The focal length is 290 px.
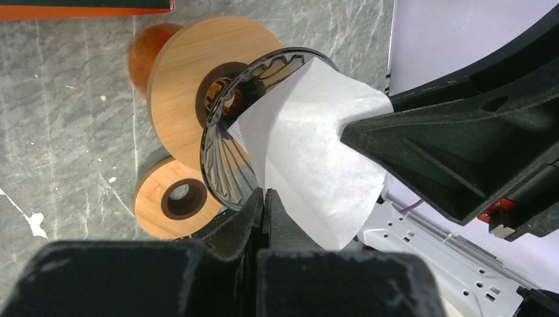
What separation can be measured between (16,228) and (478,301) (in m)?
0.505

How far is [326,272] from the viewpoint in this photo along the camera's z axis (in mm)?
32

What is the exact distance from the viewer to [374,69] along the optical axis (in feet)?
1.779

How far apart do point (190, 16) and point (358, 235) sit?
14.32 inches

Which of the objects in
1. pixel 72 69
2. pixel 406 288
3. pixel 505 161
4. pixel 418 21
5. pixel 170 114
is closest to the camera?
pixel 406 288

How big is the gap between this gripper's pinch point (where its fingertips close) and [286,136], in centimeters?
3.2

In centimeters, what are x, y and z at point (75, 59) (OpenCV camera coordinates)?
(-18.8, -9.4, 26.1)

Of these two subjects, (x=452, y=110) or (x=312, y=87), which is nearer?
(x=452, y=110)

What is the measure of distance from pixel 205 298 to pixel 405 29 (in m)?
0.617

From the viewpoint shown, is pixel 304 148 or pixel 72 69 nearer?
pixel 304 148

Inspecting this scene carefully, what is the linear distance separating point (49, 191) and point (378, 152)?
325mm

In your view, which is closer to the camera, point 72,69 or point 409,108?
point 409,108

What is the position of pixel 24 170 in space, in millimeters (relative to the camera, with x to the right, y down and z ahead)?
(-247, 10, 272)

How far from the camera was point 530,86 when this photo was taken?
0.104 m

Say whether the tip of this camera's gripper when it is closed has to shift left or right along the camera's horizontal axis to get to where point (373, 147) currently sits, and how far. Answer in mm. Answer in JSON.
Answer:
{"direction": "right", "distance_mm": 60}

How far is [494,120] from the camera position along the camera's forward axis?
0.121 m

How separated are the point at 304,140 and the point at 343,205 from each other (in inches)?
1.80

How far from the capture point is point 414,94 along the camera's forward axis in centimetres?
15.8

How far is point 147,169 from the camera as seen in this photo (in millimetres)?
349

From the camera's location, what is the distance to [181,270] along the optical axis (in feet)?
0.107

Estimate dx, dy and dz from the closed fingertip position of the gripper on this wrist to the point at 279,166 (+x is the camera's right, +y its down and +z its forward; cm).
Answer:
(0.6, -1.4, 0.7)

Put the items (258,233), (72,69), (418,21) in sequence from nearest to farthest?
(258,233)
(72,69)
(418,21)

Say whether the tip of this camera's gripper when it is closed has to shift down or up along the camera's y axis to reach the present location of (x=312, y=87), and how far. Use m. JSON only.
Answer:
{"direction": "up", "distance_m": 0.056}

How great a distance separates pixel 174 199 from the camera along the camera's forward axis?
382mm

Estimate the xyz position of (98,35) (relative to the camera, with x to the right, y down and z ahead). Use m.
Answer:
(-0.169, -0.117, 0.264)

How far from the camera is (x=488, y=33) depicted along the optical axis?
45.4 centimetres

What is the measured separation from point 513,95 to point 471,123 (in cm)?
2.1
